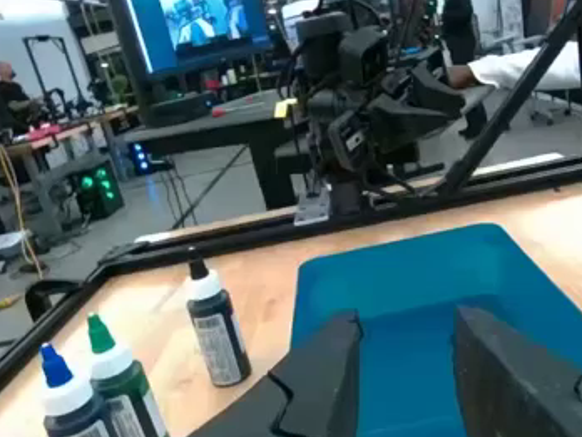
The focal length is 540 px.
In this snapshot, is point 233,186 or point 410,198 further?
point 233,186

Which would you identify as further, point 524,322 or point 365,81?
point 365,81

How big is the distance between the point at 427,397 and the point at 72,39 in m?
4.972

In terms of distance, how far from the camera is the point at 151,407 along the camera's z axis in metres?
0.363

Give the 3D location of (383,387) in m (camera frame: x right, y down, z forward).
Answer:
(0.070, 0.126, 0.397)

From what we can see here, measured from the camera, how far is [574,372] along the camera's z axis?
7.0 cm

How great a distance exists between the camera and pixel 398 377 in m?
0.403

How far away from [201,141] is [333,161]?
0.554 m

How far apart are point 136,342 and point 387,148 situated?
33.4cm

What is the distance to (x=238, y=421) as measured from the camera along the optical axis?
0.063 m

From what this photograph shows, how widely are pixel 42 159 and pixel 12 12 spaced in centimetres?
136.9

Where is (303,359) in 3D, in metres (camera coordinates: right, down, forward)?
(0.002, 0.021, 0.080)

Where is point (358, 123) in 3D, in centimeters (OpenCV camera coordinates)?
(7.4, -10.1, 57.5)

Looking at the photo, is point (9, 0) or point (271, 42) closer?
point (271, 42)

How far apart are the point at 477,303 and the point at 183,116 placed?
983 mm

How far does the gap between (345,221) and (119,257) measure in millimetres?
338

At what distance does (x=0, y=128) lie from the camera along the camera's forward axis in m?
3.724

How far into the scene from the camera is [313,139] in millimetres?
693

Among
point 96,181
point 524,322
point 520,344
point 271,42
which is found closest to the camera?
point 520,344

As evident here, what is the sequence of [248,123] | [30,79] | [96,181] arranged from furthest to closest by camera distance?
[30,79]
[96,181]
[248,123]

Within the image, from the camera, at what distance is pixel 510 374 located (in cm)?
7.1

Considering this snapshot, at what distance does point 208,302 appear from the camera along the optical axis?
1.443ft

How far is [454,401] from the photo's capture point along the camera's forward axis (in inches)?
14.15
